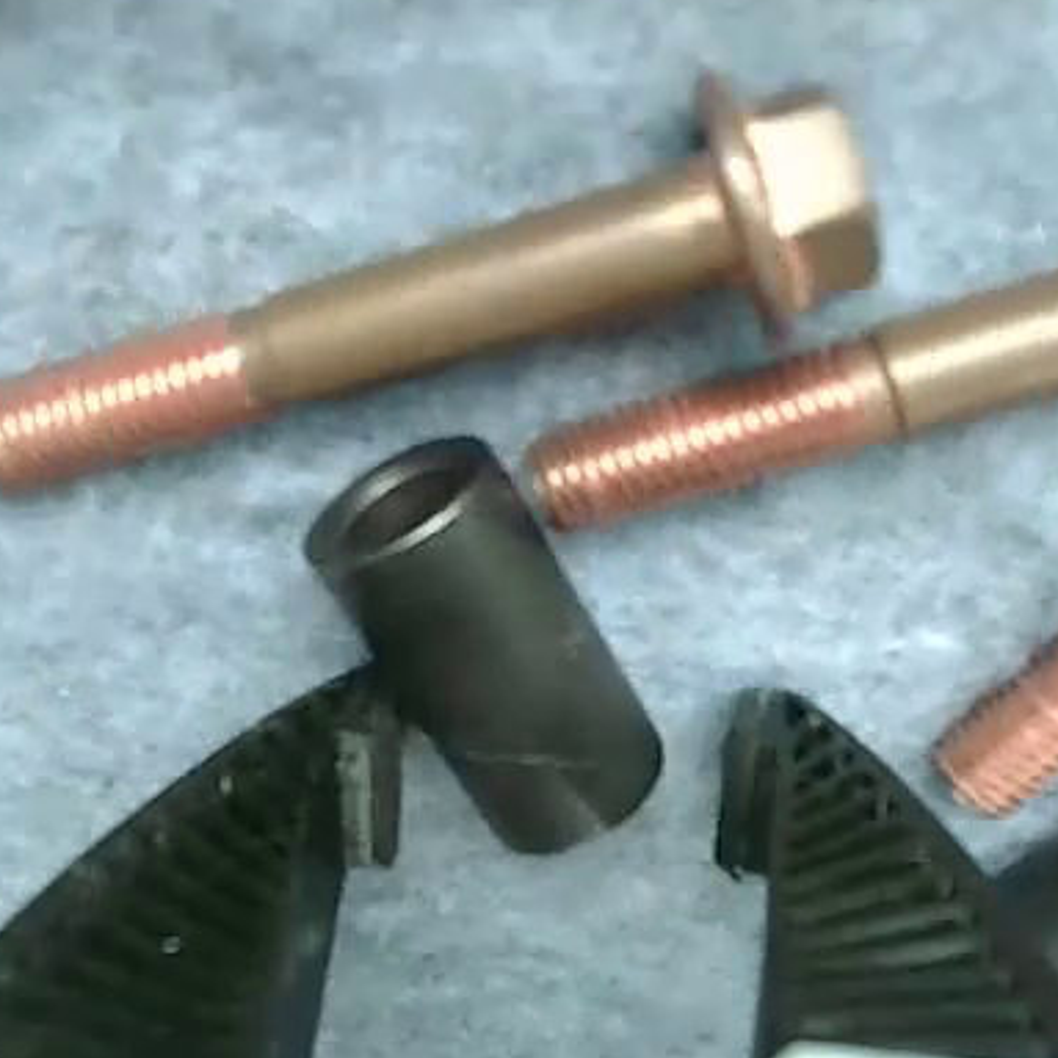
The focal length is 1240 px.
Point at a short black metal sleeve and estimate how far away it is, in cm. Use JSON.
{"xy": [432, 551], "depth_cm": 9.5}
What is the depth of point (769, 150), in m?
0.08
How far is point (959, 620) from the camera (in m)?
0.12
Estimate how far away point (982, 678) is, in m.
0.12
